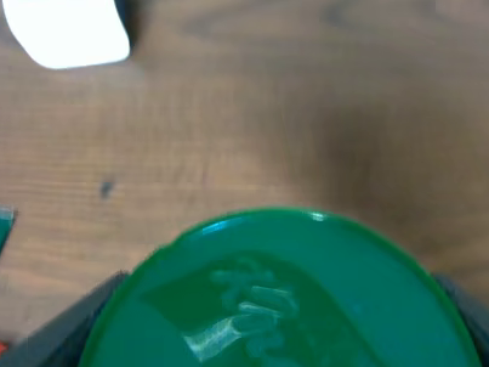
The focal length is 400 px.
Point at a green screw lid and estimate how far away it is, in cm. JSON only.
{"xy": [282, 300], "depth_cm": 7.4}
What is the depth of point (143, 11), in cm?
39.3
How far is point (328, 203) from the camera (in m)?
0.330
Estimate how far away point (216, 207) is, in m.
0.329
